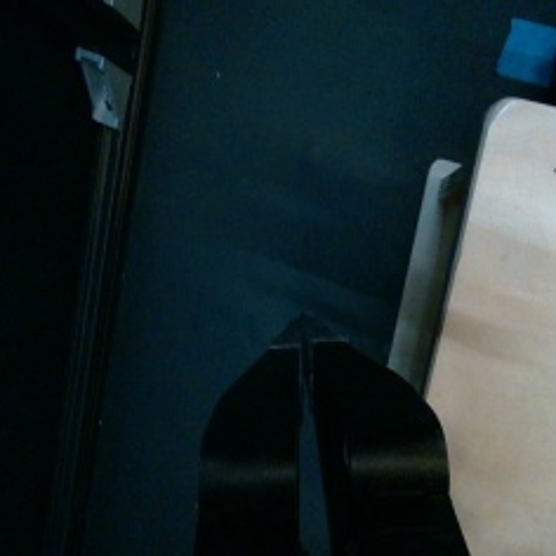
distance camera to the point at (95, 189): 26.3 cm.
the point at (262, 448) distance from the point at (439, 486): 3.5 cm.
the point at (543, 439) camera distance: 13.0 cm.
viewer distance to the point at (439, 486): 7.1 cm.
distant one of the point at (166, 210), the point at (262, 448): The point at (166, 210).
the point at (69, 206) depth estimate: 25.1 cm.
the point at (257, 451) depth value: 7.2 cm.
